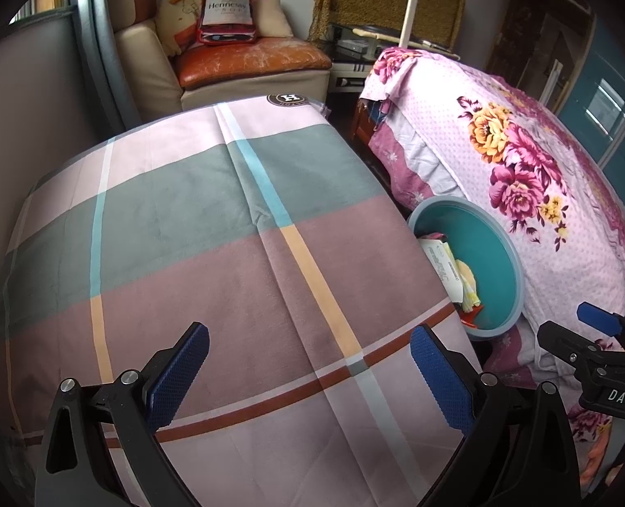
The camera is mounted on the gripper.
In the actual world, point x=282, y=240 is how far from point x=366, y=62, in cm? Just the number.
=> 149.1
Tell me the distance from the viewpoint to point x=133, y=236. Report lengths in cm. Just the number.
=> 21.6
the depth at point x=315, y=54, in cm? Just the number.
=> 82.4
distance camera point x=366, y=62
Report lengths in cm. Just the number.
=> 114.7
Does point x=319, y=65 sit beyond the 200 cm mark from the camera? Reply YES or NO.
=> NO
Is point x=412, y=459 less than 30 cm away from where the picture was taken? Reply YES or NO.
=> YES
